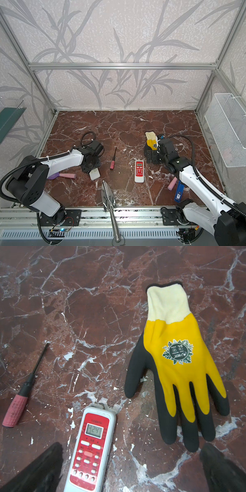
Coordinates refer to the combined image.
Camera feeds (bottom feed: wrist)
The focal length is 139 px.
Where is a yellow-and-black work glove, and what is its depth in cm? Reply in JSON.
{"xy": [178, 365], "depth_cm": 20.0}
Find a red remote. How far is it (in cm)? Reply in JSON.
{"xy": [90, 450], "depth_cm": 20.6}
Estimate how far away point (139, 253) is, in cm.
30.6
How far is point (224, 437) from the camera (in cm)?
19.0
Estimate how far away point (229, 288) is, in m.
0.243
